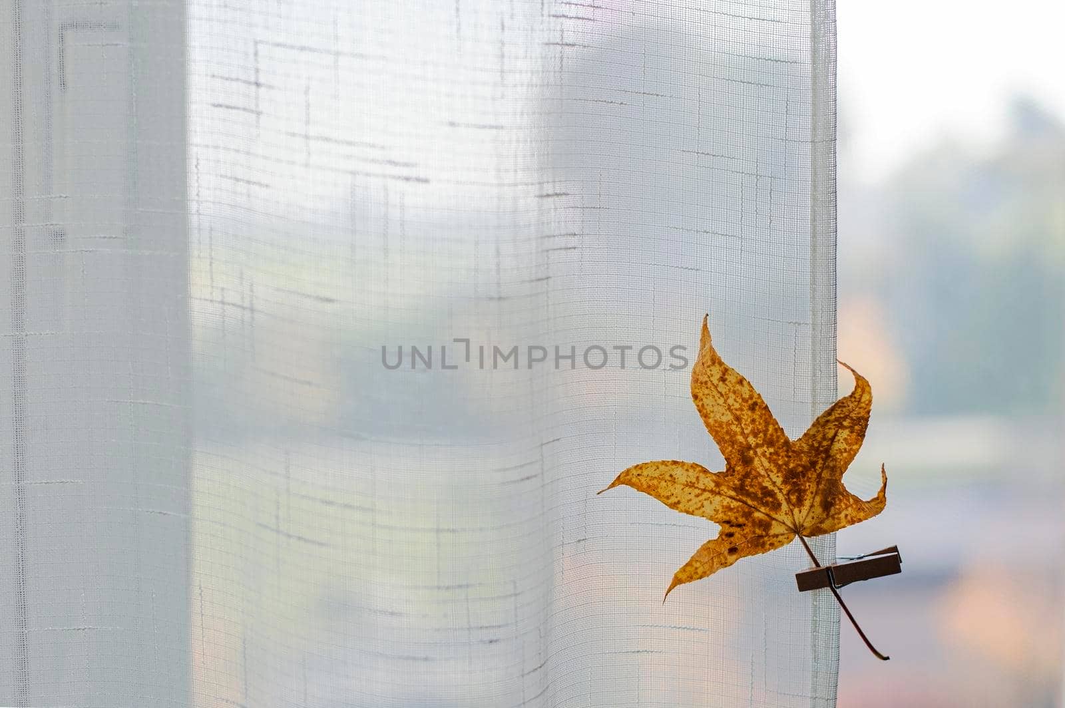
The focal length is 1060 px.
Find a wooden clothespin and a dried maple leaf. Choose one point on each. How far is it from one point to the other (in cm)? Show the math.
Wooden clothespin: at (851, 569), depth: about 35.3 cm
Dried maple leaf: at (761, 471), depth: about 34.7 cm
Gap in the image plane: about 4.6 cm
Depth gap = 35.3 - 34.7 = 0.6 cm
Distance = sqrt(gap in the image plane^2 + depth gap^2) = sqrt(4.6^2 + 0.6^2) = 4.6 cm
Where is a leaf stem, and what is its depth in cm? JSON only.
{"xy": [841, 601], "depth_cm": 35.4}
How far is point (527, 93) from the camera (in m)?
0.34
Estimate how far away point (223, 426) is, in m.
0.34
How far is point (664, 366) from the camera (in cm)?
35.2
